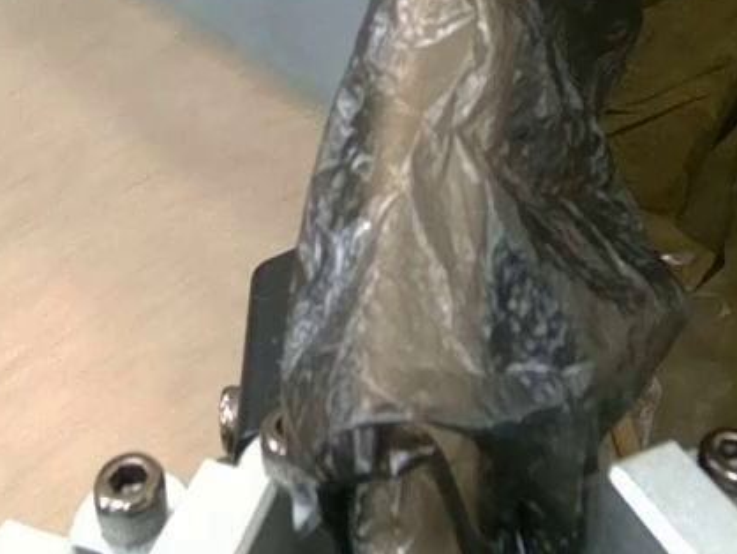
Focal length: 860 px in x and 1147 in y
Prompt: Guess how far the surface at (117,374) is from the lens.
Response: 64.0 centimeters

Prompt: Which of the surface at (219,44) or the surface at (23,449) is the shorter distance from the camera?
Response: The surface at (23,449)

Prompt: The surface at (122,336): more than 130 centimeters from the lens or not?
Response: No

